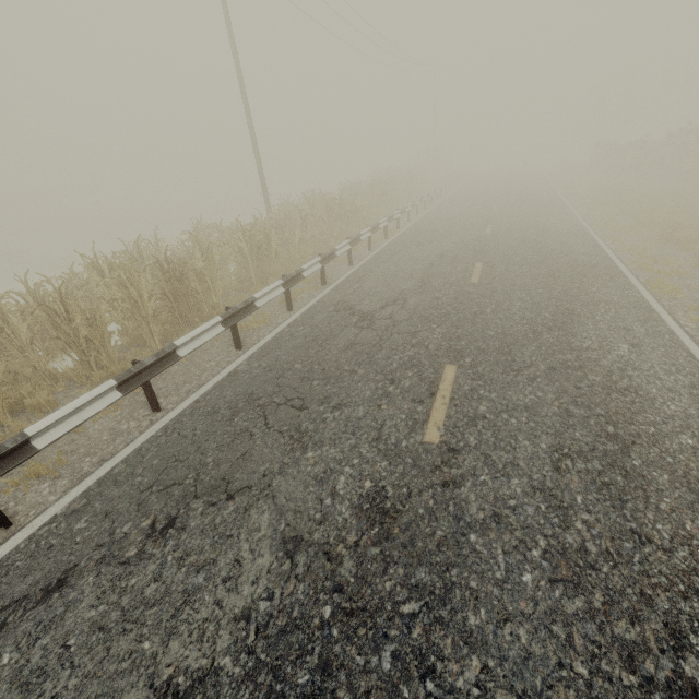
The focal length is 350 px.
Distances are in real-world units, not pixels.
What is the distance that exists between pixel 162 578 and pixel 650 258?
13.5 meters

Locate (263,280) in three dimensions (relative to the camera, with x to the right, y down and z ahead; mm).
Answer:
(-2605, -2107, 10617)

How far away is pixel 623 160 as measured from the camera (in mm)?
26438

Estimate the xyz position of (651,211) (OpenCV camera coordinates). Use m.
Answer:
(13.11, -6.00, 15.17)

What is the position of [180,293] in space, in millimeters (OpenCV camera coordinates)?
(-3804, -1268, 7879)

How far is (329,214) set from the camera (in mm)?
13953

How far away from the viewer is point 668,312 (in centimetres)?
702

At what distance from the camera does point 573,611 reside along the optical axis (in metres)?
2.55

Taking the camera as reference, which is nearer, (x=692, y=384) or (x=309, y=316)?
(x=692, y=384)

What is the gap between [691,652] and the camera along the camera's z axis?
2.33m

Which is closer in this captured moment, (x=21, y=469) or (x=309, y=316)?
(x=21, y=469)

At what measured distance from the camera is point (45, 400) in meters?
5.57

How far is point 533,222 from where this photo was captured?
1490 centimetres

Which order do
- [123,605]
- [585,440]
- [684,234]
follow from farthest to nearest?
[684,234] → [585,440] → [123,605]

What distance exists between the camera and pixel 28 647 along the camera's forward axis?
2.62 m

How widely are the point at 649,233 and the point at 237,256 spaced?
14.9 metres

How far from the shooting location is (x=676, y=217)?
1373cm

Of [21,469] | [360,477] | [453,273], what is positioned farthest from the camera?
[453,273]

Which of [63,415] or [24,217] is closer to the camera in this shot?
[63,415]
